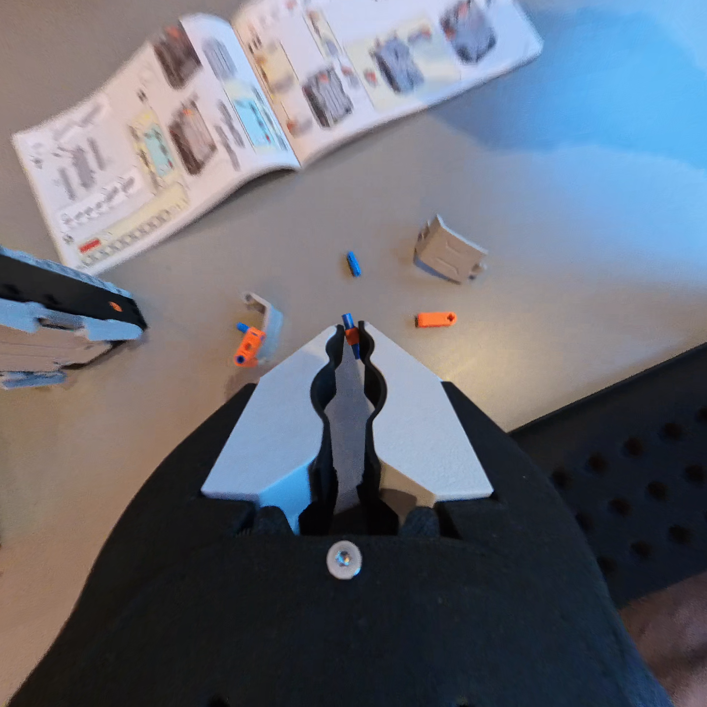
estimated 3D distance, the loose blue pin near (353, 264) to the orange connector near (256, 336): 79 mm.
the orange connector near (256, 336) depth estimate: 168 mm.
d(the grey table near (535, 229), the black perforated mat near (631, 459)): 146 mm.
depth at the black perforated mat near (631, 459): 159 mm.
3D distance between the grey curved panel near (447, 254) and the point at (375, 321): 61 mm.
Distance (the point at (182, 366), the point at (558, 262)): 258 mm.
